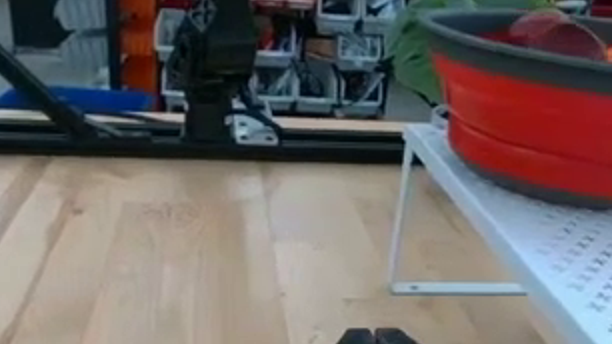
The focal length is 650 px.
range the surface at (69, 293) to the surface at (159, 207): 17 centimeters
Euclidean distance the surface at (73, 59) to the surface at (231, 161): 241 centimeters
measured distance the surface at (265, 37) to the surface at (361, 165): 174 centimeters
